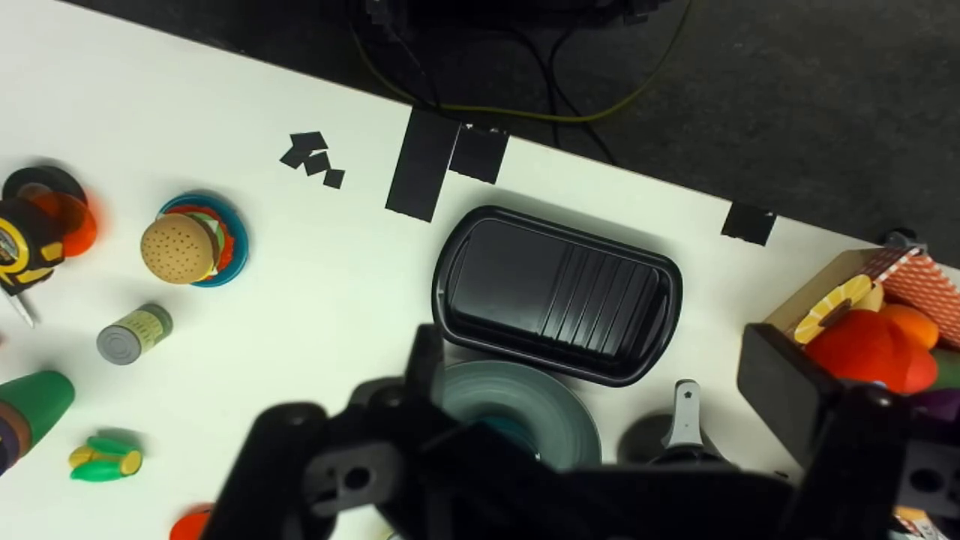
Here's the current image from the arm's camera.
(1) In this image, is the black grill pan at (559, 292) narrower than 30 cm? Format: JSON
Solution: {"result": true}
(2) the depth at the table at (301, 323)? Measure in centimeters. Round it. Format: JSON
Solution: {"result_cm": 61}
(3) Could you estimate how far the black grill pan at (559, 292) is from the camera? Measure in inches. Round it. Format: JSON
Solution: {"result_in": 23}
